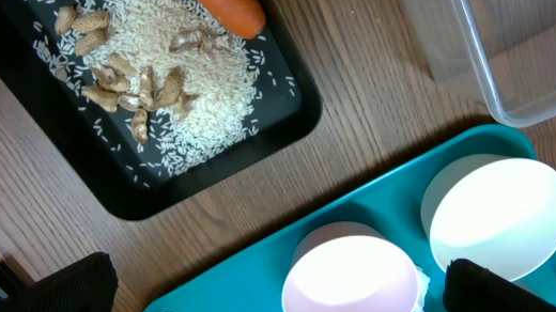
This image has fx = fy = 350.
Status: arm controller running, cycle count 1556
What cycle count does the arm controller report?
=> The arm controller reports a cycle count of 1556.
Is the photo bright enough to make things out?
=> Yes, the scene is well lit and easy to make out.
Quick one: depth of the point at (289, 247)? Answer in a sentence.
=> The distance between the camera and the point at (289, 247) comes out to 335 mm.
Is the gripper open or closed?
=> The gripper is open, with its two dark fingers wide apart.
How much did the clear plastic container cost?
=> Can't tell from the photo.
